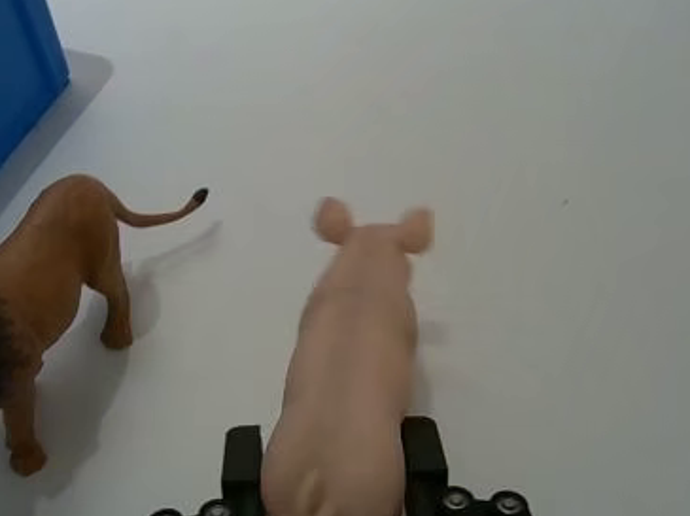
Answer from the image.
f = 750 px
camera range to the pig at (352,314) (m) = 0.172
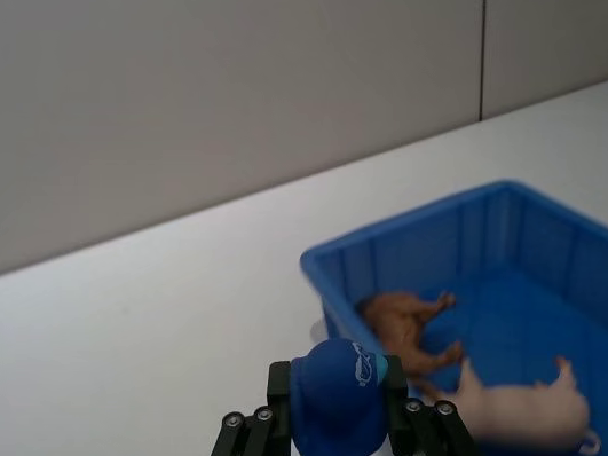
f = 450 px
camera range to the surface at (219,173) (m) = 0.529
